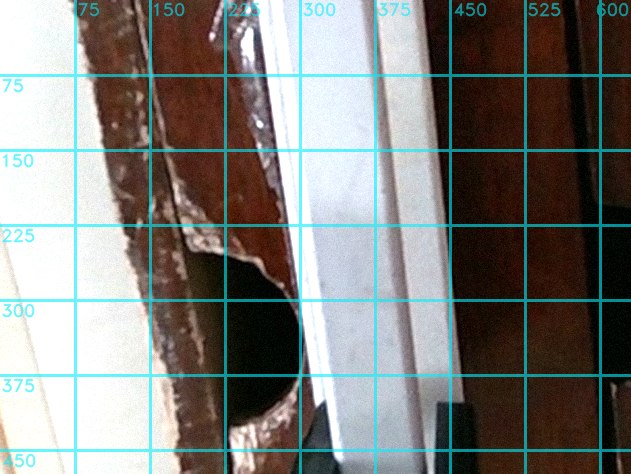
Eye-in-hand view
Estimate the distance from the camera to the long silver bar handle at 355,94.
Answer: 132mm.
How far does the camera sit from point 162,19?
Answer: 164mm.
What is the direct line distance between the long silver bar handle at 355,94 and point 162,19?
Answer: 53mm.
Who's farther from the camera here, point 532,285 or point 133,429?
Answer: Point 133,429.
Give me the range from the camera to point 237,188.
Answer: 171mm.
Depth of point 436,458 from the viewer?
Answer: 138mm.
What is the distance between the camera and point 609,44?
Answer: 150mm.
